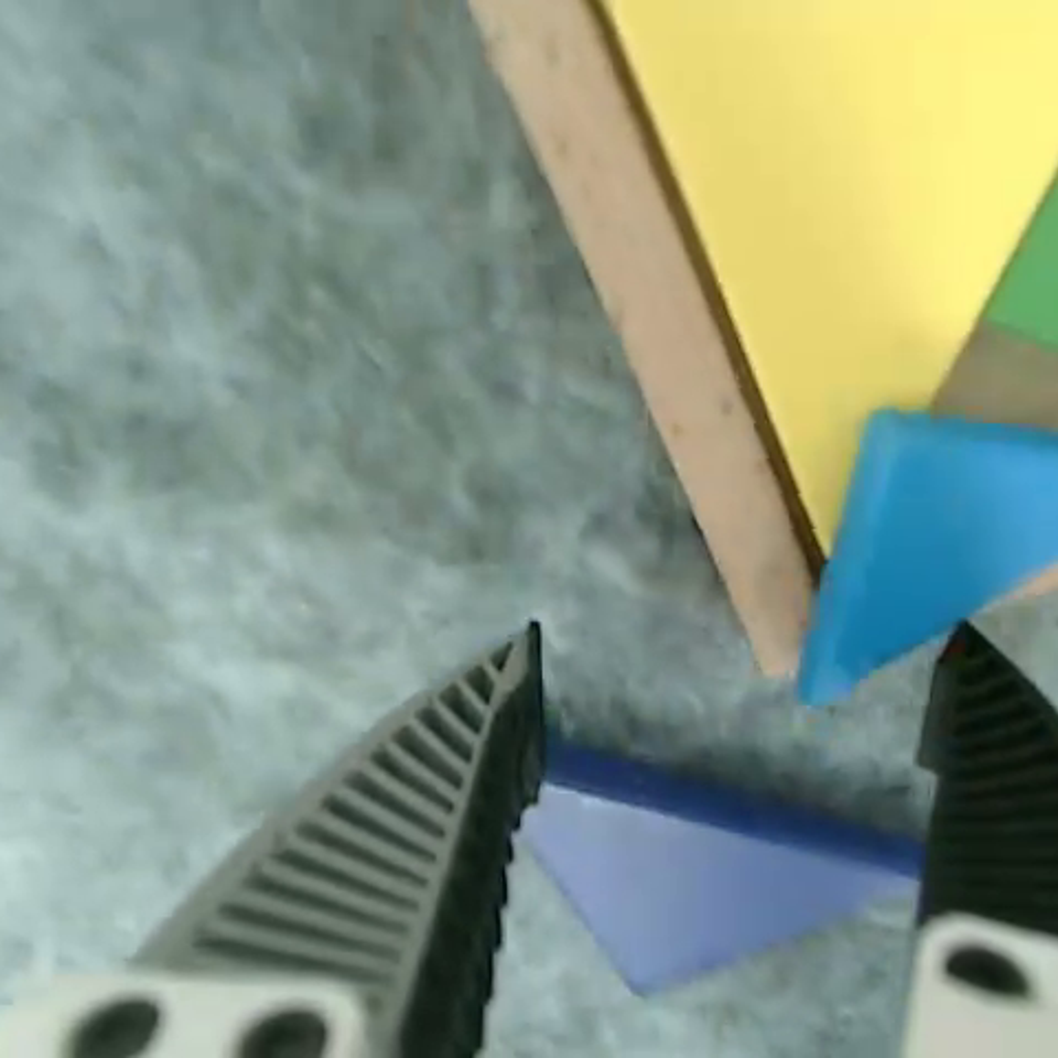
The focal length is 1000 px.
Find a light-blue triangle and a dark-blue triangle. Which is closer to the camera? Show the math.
Light-blue triangle: pixel (944, 543), depth ~ 9.7 cm
Dark-blue triangle: pixel (682, 871), depth ~ 12.9 cm
Comparison: 9.7 < 12.9
Closer: light-blue triangle
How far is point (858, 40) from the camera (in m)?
0.09
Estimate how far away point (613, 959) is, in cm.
13.6
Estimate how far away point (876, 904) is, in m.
0.14
